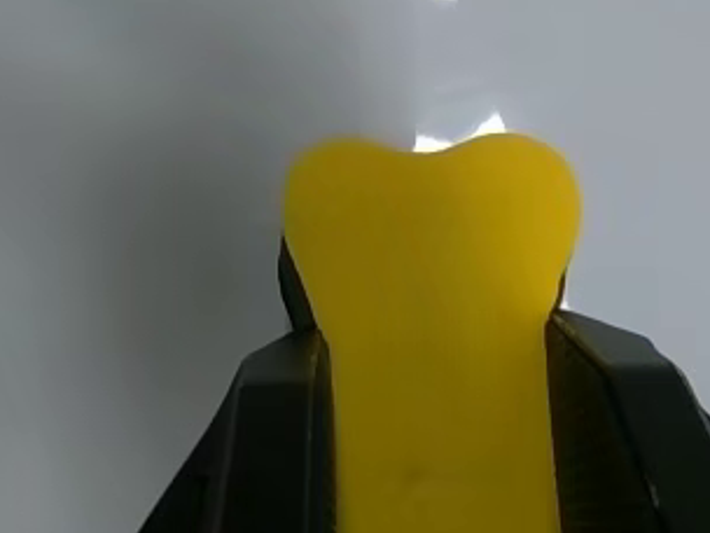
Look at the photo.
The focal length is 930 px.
If I'm looking through this camera, how far away is the spot at <391, 220>? Measure in cm. Just the number.
Answer: 9.9
How far does the camera sit from the spot at <557, 258>? Measure in cm. Just the number.
Answer: 10.0
Would you say the spot at <407, 75> or the spot at <381, 319> is farther from the camera?
Answer: spot at <407, 75>
Guess how far the spot at <444, 478> is from the lens. Measure in cm. Just the number.
Answer: 9.0
